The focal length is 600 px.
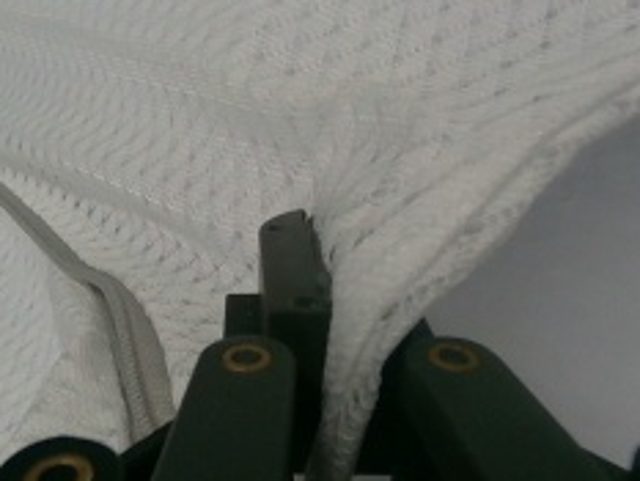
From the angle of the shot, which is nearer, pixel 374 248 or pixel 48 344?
pixel 374 248

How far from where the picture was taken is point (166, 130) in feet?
0.571

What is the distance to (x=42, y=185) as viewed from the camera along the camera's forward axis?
0.194m

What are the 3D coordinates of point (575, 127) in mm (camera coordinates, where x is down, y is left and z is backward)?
(-17, -39, -95)

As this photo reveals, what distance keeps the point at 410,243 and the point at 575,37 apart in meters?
0.057

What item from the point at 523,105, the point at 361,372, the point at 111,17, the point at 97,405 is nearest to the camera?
the point at 361,372

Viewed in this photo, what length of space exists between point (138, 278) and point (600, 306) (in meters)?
0.112

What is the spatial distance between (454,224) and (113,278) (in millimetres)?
110

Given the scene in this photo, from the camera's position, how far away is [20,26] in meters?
0.230

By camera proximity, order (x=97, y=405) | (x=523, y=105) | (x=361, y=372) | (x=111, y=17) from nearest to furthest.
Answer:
(x=361, y=372)
(x=523, y=105)
(x=97, y=405)
(x=111, y=17)

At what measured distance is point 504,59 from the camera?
0.124 meters

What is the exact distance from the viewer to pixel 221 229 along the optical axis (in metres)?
0.151

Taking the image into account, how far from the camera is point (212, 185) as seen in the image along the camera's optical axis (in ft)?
0.524

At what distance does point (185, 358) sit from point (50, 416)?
0.049 meters

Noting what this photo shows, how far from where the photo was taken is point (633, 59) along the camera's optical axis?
10.0 cm

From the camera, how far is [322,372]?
8.2 cm

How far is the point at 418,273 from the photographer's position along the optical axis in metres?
0.085

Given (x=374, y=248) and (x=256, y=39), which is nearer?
(x=374, y=248)

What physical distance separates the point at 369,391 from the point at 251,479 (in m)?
0.028

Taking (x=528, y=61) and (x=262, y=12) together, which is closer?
(x=528, y=61)

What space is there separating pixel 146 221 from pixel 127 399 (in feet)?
0.164

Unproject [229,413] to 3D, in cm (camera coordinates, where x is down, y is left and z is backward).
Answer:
(1.8, 0.9, -6.1)

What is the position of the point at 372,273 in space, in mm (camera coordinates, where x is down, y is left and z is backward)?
(5, -7, -87)
